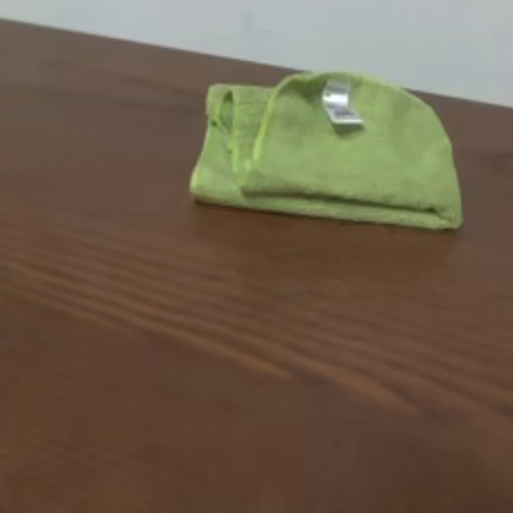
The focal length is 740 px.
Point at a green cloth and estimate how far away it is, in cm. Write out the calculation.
Pixel: (294, 166)
Opposite edges: (209, 132), (449, 157)
Apparent size = sqrt((449 - 209)**2 + (157 - 132)**2) = 241 px
Real size ~ 15.7 cm
Distance = focal length * real size / apparent size = 740 * 15.7 / 241 = 48.2 cm
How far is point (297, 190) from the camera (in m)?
0.447
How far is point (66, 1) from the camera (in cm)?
74.6
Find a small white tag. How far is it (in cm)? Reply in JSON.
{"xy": [344, 116], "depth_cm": 49.0}
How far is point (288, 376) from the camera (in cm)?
34.1
